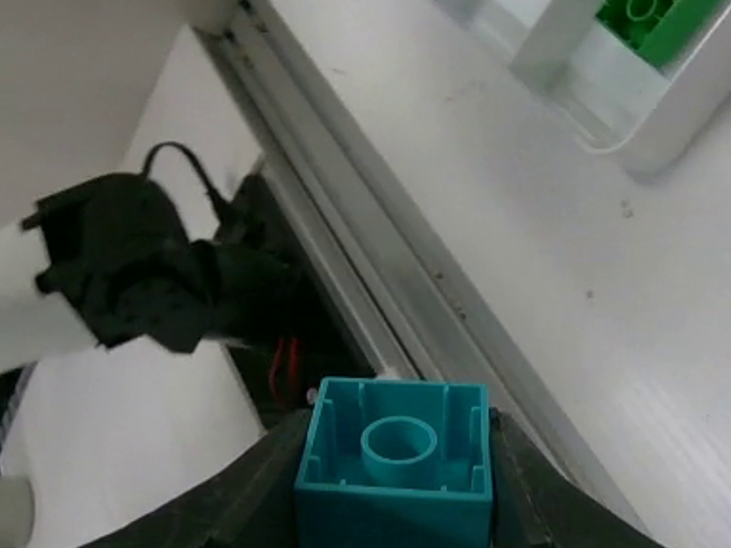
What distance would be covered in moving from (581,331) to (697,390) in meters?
0.060

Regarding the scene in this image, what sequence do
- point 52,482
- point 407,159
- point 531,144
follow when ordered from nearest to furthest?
point 531,144, point 407,159, point 52,482

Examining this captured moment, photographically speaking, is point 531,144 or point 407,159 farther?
point 407,159

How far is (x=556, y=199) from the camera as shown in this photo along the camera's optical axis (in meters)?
0.349

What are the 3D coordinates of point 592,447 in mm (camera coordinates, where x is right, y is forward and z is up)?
(99, 316, -76)

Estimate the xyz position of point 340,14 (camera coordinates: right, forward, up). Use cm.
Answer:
(-1.5, 50.5, 16.9)

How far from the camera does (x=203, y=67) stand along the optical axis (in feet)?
2.072

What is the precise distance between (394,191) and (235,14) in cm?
29.0

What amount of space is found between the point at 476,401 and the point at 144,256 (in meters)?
0.285

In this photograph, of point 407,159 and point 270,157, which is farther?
point 270,157

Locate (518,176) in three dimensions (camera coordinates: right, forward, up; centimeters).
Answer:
(7.5, 36.9, 4.8)

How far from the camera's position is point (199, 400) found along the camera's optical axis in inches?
22.92

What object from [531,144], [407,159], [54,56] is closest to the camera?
[531,144]

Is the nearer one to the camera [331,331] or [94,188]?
[94,188]

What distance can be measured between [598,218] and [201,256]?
223mm

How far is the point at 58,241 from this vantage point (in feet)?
1.313

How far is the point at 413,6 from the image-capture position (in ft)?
1.468

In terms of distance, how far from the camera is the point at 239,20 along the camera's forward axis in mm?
640

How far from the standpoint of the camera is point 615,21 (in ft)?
1.025

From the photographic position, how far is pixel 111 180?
417 mm

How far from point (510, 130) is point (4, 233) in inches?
10.43

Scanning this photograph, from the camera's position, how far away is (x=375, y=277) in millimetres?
454

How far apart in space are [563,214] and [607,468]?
0.117 m
